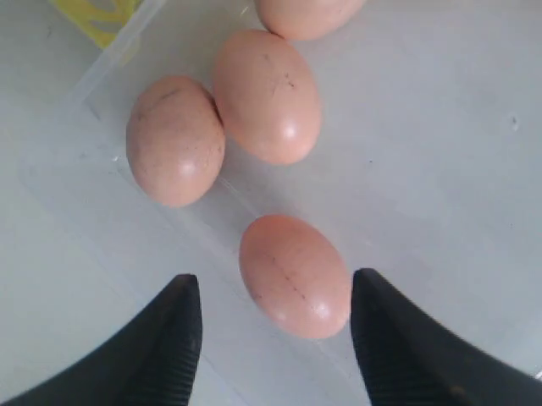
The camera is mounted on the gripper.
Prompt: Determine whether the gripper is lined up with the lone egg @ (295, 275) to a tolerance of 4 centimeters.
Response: yes

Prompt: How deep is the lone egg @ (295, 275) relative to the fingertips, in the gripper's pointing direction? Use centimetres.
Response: 4.2

